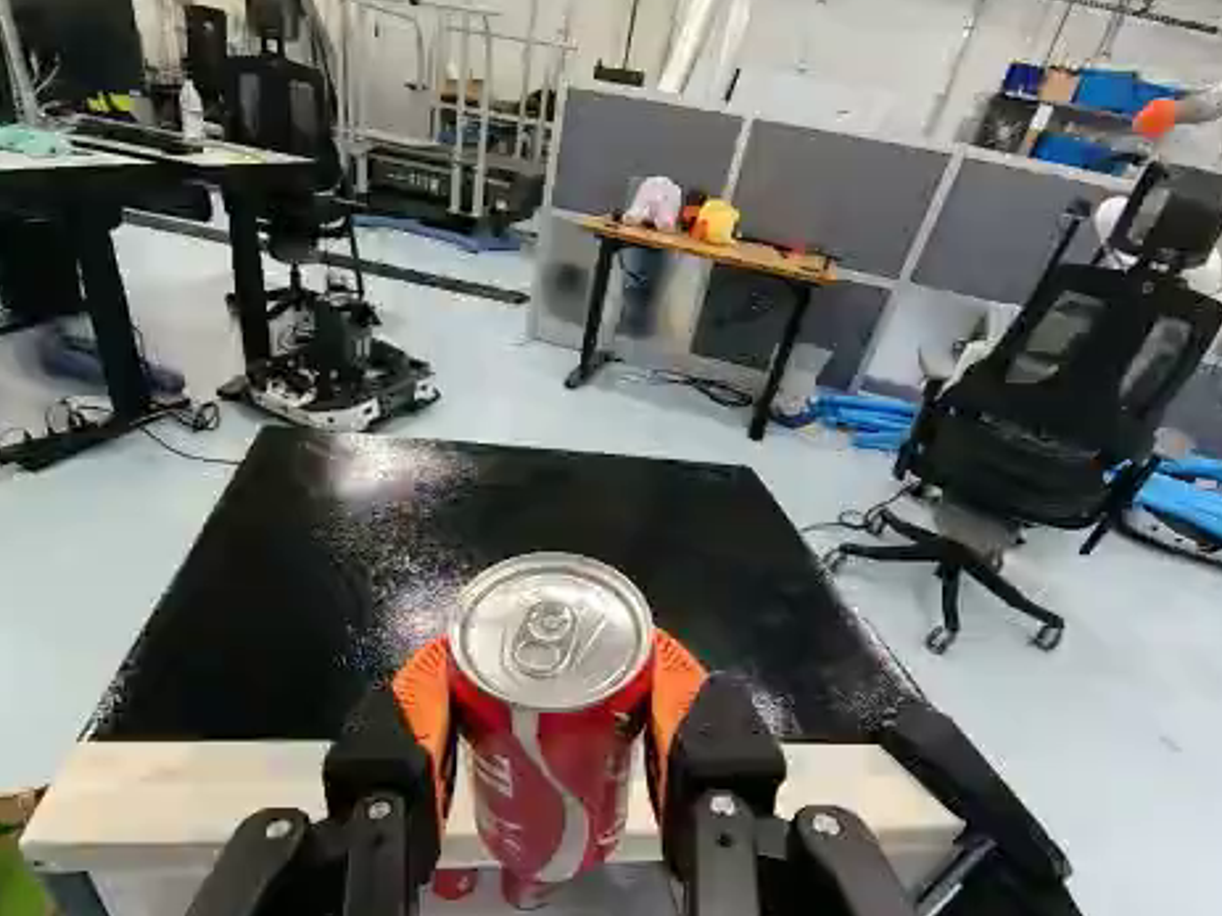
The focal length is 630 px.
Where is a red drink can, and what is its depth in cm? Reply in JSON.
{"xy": [552, 634], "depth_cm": 17.9}
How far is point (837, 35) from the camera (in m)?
5.83
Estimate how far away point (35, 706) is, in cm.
120.1
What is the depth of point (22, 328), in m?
2.67
